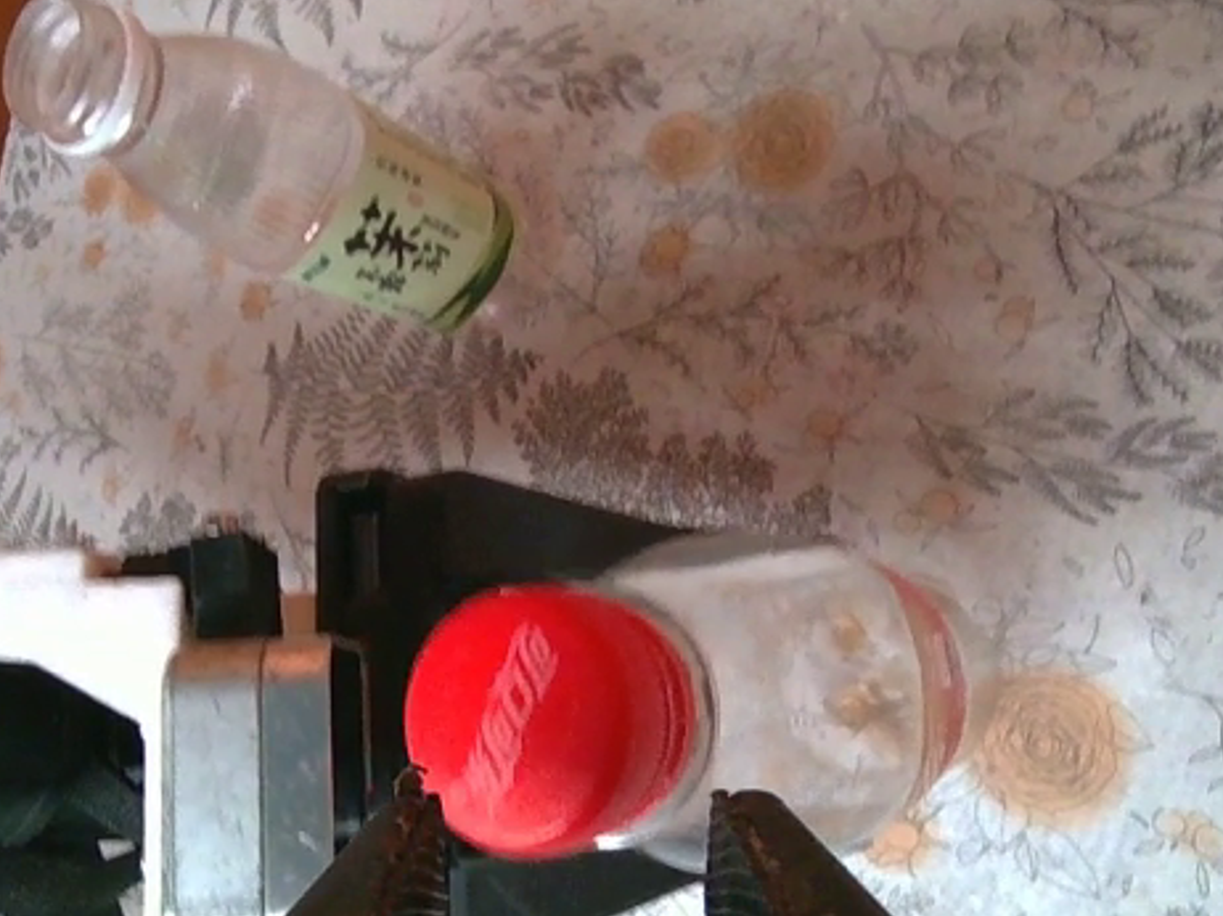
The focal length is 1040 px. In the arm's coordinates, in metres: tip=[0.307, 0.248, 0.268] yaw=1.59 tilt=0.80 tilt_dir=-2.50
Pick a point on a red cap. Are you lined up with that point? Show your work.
Red cap: at (551, 721)
Spot straight below the gripper: (839, 765)
Error right in the picture ~ -0.008 m
Error up in the picture ~ 0.011 m
Picture right, in the arm's axes = (cos(yaw), sin(yaw)) = (cos(1.59), sin(1.59)) = (-0.019, 1.000)
Picture up, in the arm's axes = (-sin(yaw), cos(yaw)) = (-1.000, -0.019)
Move = error right * picture right + error up * picture up = -0.008 * (-0.019, 1.000) + 0.011 * (-1.000, -0.019) = (-0.011, -0.008) m
New position = tip + move = (0.307, 0.248) + (-0.011, -0.008) = (0.296, 0.240) m
Distance to move = sqrt((-0.011)**2 + (-0.008)**2) = 0.014 m
Lined up (within 0.02 m)? 0.014 < 0.02, so yes
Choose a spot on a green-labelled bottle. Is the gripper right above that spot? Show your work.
Green-labelled bottle: at (273, 178)
Spot straight below the gripper: (839, 765)
Error right in the picture ~ -0.166 m
Error up in the picture ~ 0.158 m
Picture right, in the arm's axes = (cos(yaw), sin(yaw)) = (cos(1.59), sin(1.59)) = (-0.019, 1.000)
Picture up, in the arm's axes = (-sin(yaw), cos(yaw)) = (-1.000, -0.019)
Move = error right * picture right + error up * picture up = -0.166 * (-0.019, 1.000) + 0.158 * (-1.000, -0.019) = (-0.155, -0.169) m
New position = tip + move = (0.307, 0.248) + (-0.155, -0.169) = (0.152, 0.079) m
Distance to move = sqrt((-0.155)**2 + (-0.169)**2) = 0.229 m
Lined up (within 0.02 m)? 0.229 >= 0.02, so no
